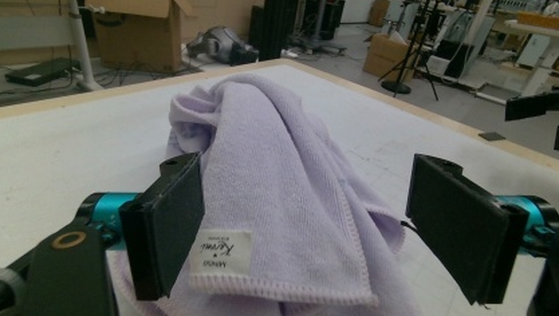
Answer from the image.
ok so point (109, 205) and point (409, 58), which one is further away from the camera in this shot
A. point (109, 205) B. point (409, 58)
B
Give the range difference of point (200, 10) relative to point (547, 169).
A. 1.19 metres B. 6.96 metres C. 3.86 metres D. 2.14 metres
D
I need to know: is point (28, 27) over 2.5 metres from the camera?
A. Yes B. No
B
Ranking point (126, 18) and point (77, 123) by distance from the camera, which comes out farther?
A. point (126, 18) B. point (77, 123)
A
I'd like to know the distance between point (200, 10) and point (126, 18).
A. 0.78 metres B. 1.16 metres C. 0.53 metres
A
